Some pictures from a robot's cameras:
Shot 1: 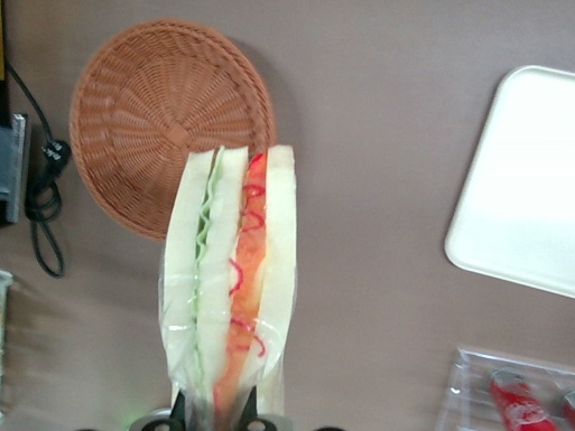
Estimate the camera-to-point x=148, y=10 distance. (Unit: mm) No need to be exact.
589mm

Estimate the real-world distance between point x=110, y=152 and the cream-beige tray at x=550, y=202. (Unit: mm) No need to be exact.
599mm

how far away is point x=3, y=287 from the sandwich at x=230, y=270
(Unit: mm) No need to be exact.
713mm

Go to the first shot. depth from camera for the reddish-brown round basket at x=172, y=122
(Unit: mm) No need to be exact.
602mm

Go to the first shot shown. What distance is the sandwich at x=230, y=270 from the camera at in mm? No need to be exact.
161mm

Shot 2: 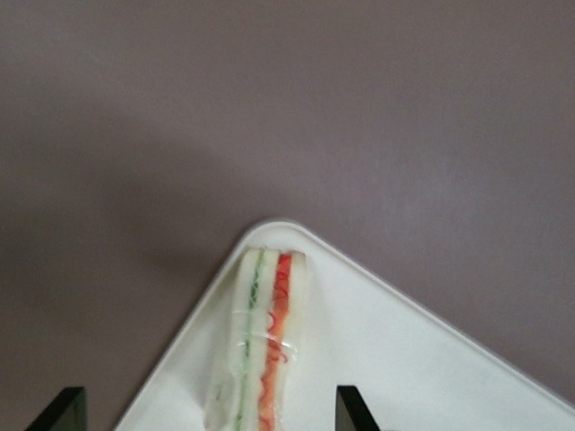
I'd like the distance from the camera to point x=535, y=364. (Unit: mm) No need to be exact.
359mm

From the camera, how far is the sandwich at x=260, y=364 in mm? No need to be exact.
283mm

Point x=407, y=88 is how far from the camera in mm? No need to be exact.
334mm

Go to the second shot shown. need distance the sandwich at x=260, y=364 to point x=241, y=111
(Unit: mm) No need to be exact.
184mm

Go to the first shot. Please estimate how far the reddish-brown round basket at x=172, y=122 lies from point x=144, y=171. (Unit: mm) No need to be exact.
85mm

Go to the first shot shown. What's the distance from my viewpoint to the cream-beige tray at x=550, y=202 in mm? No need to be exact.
556mm

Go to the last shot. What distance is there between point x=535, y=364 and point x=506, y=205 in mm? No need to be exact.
134mm

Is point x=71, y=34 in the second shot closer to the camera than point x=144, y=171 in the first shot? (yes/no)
yes

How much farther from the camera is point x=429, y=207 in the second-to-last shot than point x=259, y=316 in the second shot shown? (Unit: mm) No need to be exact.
284mm

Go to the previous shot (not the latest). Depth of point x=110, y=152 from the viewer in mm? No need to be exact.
625mm

